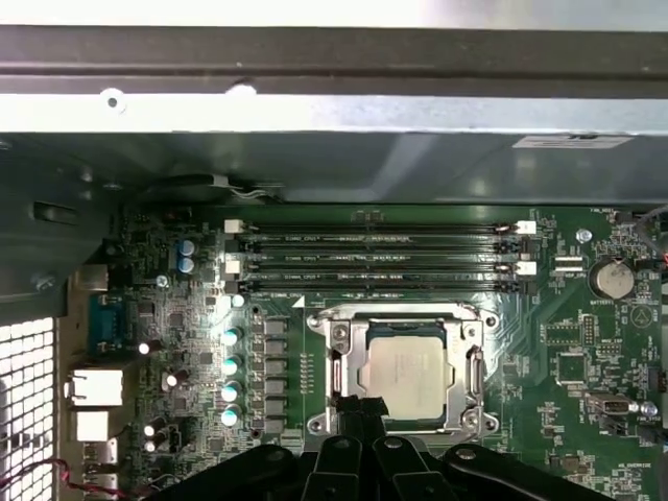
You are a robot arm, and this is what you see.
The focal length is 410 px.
**Question:** From this photo, how wide is the coin battery (inches)?
**Answer:** ~0.9 inches

**Question:** The coin battery is how far from the camera (inches)?
**Answer:** ~8.6 inches

